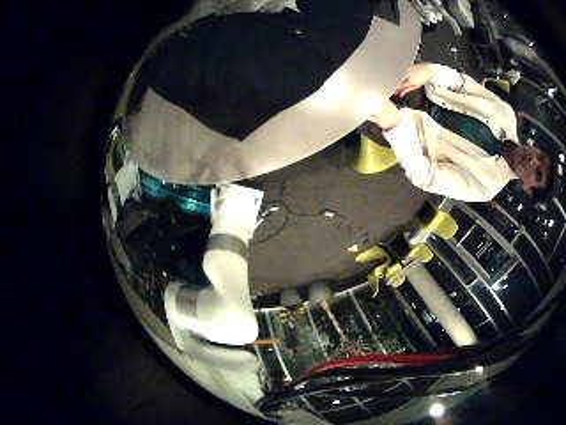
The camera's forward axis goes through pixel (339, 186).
> I need the depth offset of the spot at column 413, row 271 relative to the spot at column 352, row 114, please. (in meters) Number only.
2.43
> I need the depth offset of the spot at column 344, row 289 relative to the spot at column 374, row 255, please. (in meters) Number only.
0.60
> I need the depth offset of the spot at column 400, row 195 relative to the spot at column 375, row 84, please. (in meters) Number only.
1.60
